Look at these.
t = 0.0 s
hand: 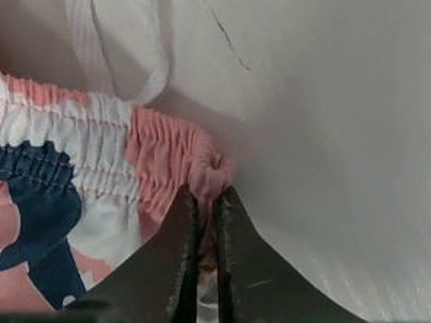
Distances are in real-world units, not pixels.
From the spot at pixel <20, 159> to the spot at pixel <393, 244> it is eleven centimetres.
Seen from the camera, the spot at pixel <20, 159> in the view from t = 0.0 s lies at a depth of sixteen centimetres.
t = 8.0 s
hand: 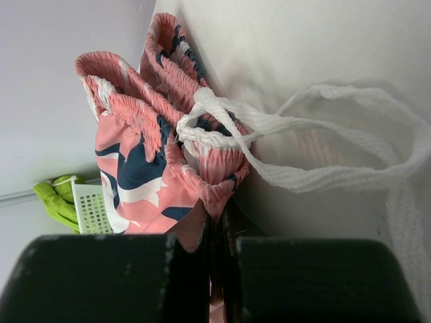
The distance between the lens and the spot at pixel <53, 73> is twenty-five centimetres.
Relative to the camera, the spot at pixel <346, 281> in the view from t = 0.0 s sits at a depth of fifteen centimetres.
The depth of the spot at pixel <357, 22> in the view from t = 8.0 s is nine centimetres.
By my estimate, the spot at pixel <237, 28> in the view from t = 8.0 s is fourteen centimetres from the camera.
